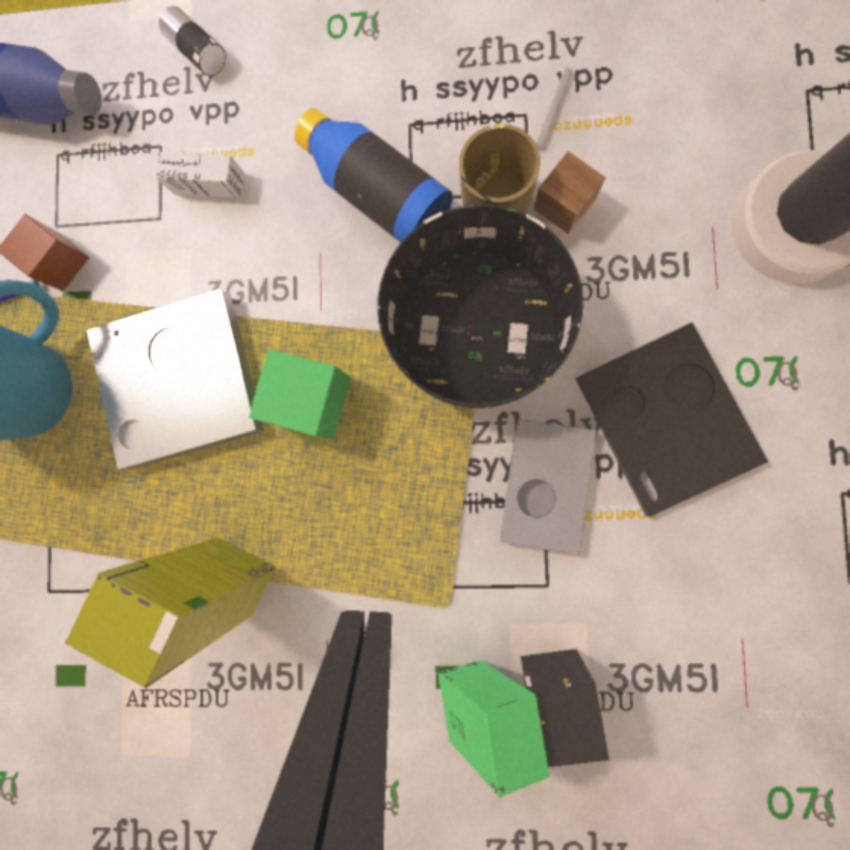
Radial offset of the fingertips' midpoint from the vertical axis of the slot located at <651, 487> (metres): 0.150m
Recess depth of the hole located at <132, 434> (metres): 0.004m
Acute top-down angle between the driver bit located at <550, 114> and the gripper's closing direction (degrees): 72 deg
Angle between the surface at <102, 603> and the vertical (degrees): 90 deg
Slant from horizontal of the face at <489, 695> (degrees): 90 deg
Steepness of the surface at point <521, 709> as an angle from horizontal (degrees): 24 deg
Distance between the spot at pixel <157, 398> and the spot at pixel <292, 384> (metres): 0.122m
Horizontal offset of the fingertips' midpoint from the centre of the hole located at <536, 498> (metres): 0.068m
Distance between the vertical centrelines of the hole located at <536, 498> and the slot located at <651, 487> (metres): 0.082m
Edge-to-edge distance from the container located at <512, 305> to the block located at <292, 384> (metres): 0.038m
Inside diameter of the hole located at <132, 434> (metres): 0.023m
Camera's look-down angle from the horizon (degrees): 83 deg
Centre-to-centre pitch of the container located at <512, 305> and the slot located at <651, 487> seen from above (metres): 0.172m
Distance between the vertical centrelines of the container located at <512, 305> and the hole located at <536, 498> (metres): 0.135m
